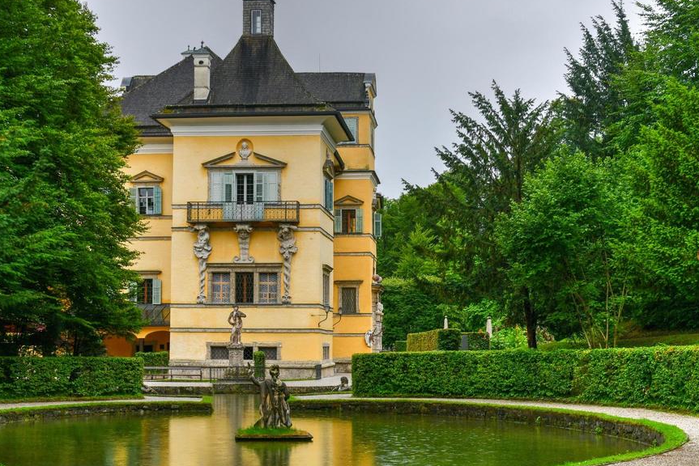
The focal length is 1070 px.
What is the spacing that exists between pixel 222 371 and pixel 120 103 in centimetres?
1823

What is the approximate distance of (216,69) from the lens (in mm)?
48436

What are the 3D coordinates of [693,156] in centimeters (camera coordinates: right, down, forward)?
(600, -132, 1918)

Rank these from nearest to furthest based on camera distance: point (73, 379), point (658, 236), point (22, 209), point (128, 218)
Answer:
point (658, 236)
point (22, 209)
point (73, 379)
point (128, 218)

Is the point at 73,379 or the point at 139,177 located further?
the point at 139,177

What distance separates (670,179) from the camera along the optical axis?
19820 mm

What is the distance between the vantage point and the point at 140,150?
53227 millimetres

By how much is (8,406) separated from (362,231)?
97.5ft

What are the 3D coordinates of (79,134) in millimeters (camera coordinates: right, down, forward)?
(-8257, -3019, 32385)

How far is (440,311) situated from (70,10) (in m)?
37.6

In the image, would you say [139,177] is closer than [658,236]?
No

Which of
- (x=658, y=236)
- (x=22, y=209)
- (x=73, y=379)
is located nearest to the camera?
(x=658, y=236)

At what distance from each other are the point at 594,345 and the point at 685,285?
21359mm

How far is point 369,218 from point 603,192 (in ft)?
68.2

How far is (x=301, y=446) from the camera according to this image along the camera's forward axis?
19.8m

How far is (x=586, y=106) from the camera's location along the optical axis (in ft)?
244

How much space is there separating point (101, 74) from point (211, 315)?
11819mm

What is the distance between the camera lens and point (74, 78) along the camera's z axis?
33936 millimetres

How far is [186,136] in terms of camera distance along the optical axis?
154 feet

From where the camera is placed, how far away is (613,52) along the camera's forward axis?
74589 mm

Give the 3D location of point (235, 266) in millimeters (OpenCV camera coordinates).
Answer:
(-5012, 1471, 46515)

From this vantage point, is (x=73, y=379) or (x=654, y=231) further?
(x=73, y=379)

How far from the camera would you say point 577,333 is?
50.1 m
